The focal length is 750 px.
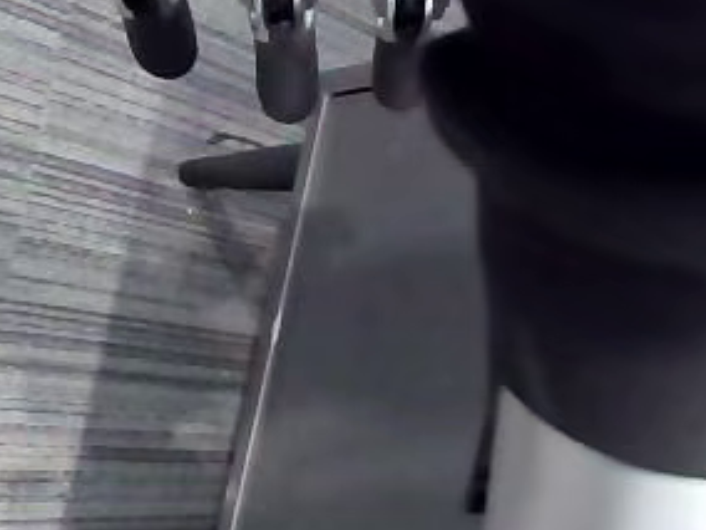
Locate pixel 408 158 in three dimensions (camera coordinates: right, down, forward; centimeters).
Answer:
(3.1, -5.9, 41.1)

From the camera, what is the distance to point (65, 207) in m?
0.612

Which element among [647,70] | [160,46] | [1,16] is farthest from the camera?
[1,16]

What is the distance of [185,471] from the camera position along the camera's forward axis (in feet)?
2.268

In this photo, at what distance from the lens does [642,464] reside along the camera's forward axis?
0.227 ft

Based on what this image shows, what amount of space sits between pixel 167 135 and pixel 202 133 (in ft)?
0.108

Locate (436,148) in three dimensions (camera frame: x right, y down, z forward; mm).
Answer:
(45, -62, 394)

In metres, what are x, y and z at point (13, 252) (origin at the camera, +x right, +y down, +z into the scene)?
(-0.265, -0.010, 0.594)

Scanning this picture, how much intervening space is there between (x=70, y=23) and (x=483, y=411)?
468 mm

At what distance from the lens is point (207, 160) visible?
65.6 cm

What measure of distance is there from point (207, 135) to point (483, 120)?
63.9 cm

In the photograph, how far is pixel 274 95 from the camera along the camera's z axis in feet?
0.583

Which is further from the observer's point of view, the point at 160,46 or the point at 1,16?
the point at 1,16

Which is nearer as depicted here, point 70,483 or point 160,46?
point 160,46

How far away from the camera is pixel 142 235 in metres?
0.652

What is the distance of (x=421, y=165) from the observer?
401 mm

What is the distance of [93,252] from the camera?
62.9cm

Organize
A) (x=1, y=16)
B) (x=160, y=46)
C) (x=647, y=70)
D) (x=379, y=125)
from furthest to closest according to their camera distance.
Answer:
(x=1, y=16), (x=379, y=125), (x=160, y=46), (x=647, y=70)

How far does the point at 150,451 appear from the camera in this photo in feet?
2.205

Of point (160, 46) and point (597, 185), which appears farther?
point (160, 46)

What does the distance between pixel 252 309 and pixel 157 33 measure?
1.908 feet

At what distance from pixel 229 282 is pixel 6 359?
7.69 inches
